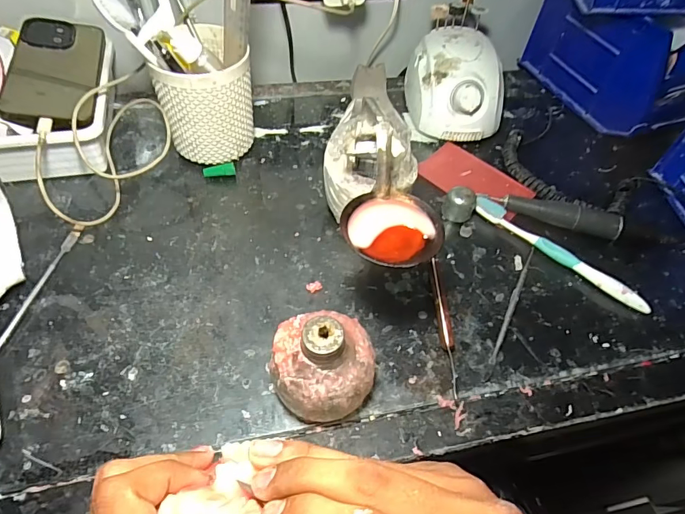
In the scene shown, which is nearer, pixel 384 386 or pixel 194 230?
pixel 384 386

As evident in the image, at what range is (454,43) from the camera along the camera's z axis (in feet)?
1.683

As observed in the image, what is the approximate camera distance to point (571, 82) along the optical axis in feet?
1.904

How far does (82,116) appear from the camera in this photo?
1.350 feet

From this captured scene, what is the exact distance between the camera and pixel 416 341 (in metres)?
0.366

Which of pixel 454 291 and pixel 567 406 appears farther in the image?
pixel 454 291

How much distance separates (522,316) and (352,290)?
153 mm

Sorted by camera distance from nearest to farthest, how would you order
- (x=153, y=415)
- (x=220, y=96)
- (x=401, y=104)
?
(x=153, y=415)
(x=220, y=96)
(x=401, y=104)

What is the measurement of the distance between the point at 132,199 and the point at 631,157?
0.576m

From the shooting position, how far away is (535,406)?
34.1 cm

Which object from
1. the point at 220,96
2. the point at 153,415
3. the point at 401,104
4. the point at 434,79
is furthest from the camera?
the point at 401,104

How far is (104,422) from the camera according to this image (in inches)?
12.20

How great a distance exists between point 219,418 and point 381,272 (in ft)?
0.612

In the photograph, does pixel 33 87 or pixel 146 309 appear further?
pixel 33 87

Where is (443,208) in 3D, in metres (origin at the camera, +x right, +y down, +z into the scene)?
(0.106, -0.050, 0.455)

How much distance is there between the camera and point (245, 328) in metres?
0.363

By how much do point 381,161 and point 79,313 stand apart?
0.904 feet

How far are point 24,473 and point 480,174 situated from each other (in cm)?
48.6

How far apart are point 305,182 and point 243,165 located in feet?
0.240

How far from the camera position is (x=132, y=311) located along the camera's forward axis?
14.29 inches

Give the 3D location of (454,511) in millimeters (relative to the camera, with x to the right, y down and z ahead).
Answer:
(43, 99, 167)

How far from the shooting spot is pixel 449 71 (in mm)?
493

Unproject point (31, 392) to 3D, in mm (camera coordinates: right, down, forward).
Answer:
(-229, 100, 318)
